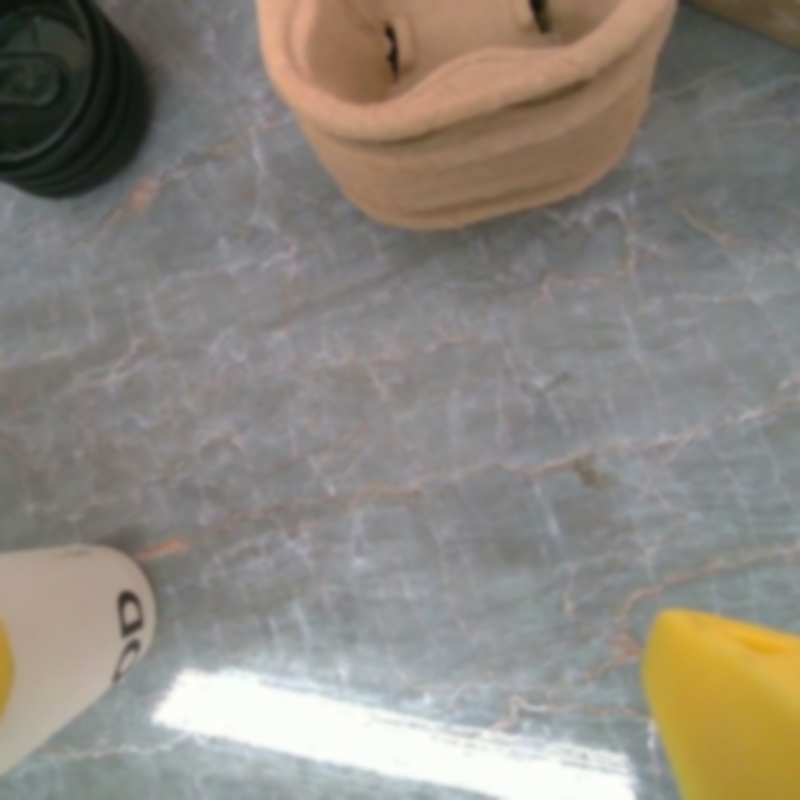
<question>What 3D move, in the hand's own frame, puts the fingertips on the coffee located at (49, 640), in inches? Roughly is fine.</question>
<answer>4 inches to the left, 4 inches down, 4 inches forward.</answer>
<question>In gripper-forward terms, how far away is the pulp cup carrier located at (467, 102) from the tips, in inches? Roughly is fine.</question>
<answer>Approx. 4 inches.</answer>
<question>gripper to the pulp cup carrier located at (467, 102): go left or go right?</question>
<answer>Right.</answer>
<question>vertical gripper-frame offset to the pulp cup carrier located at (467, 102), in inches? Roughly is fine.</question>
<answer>3 inches up.</answer>
